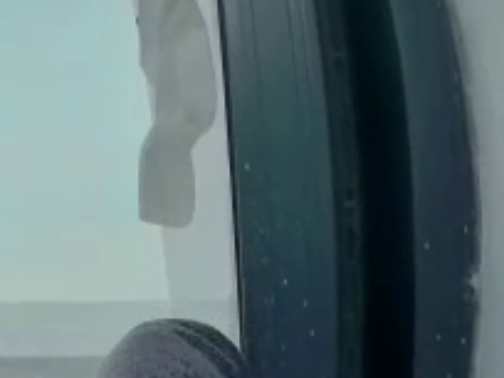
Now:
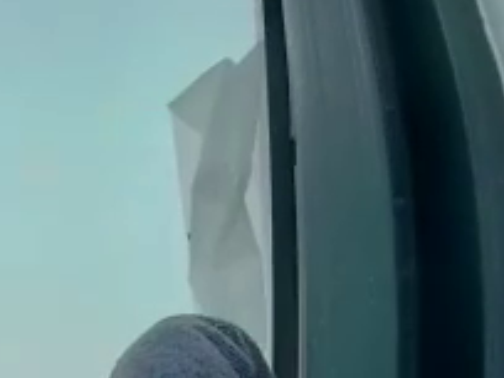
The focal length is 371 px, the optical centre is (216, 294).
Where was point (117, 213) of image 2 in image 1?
[71, 33]
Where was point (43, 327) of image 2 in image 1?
[4, 157]
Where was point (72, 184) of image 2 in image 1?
[27, 15]
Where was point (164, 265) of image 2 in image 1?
[118, 73]
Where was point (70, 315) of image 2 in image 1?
[30, 138]
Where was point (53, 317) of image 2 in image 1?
[13, 144]
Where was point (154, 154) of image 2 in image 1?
out of view
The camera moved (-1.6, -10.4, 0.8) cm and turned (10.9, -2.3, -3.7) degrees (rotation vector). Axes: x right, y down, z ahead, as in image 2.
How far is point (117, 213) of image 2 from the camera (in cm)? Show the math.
In image 1: (71, 33)
Lens distortion: too large to triangulate
Estimated depth ≈ 29.4 cm
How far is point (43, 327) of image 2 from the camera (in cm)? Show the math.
In image 1: (4, 157)
Lens distortion: too large to triangulate
Estimated depth ≈ 31.2 cm
